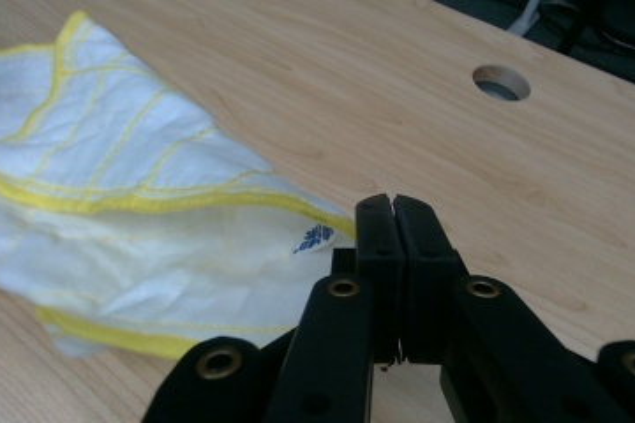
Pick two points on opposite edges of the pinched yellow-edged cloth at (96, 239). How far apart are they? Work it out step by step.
Real size: about 13.6 cm
Edges: (39, 314), (199, 108)
Size in pixels = sqrt((199 - 39)^2 + (314 - 108)^2) = 261 px
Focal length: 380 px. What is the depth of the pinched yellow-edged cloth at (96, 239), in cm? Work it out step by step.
Distance = focal length * real size / size in pixels = 380 * 13.6 / 261 = 19.8 cm
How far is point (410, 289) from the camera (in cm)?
7.8
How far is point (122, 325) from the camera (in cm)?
17.1
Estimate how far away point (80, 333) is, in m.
0.17
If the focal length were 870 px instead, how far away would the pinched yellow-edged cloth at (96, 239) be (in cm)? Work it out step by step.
Distance = focal length * real size / size in pixels = 870 * 13.6 / 261 = 45.3 cm
